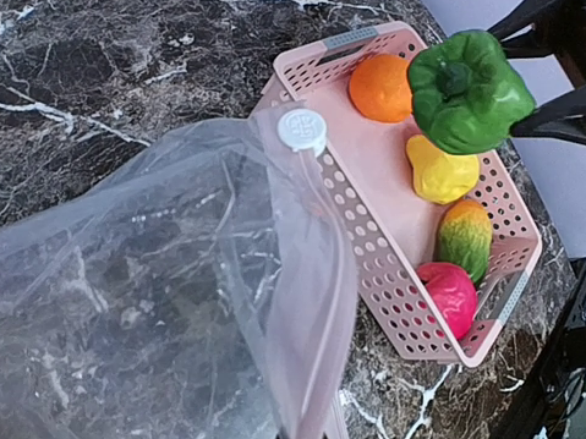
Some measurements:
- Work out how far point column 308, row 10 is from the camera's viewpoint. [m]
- Around 0.464m.
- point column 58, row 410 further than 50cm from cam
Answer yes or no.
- No.
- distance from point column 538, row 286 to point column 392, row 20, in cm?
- roughly 44.1cm
